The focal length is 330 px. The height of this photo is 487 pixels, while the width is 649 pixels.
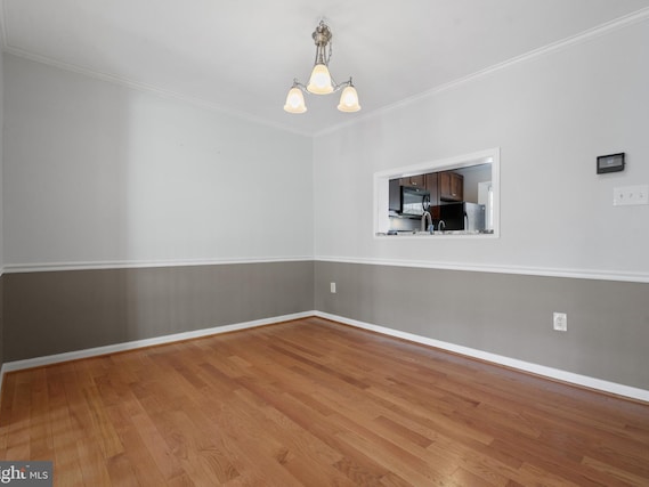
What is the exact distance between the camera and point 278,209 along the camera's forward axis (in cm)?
425

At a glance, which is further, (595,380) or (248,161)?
(248,161)

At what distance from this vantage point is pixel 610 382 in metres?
2.18

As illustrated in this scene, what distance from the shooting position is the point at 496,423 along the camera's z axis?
185 centimetres

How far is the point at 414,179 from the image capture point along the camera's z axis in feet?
14.4

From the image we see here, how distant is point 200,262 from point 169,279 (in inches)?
13.6

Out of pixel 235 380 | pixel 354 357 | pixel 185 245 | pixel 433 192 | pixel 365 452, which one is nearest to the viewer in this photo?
pixel 365 452

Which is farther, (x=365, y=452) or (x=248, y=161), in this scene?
(x=248, y=161)

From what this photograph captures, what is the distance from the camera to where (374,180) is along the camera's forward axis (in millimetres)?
3759

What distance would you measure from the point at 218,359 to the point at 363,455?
1730mm

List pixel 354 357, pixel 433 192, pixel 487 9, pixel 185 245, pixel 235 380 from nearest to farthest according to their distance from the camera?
1. pixel 487 9
2. pixel 235 380
3. pixel 354 357
4. pixel 185 245
5. pixel 433 192

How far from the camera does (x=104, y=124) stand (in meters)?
3.04

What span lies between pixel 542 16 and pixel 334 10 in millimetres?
1349

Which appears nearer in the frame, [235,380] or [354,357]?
[235,380]

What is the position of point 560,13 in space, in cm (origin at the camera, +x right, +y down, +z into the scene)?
(151, -147, 207)

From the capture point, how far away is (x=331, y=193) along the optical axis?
14.2 feet

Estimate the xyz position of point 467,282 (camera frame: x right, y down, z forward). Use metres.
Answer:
(1.28, 0.35, 2.95)

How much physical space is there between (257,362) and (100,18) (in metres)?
2.72

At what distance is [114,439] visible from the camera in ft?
5.78

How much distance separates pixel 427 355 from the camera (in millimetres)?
2979

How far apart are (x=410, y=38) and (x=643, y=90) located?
1.55 m

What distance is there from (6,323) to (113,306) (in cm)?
69

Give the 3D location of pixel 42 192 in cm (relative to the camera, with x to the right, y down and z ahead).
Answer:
(-223, -41, 277)
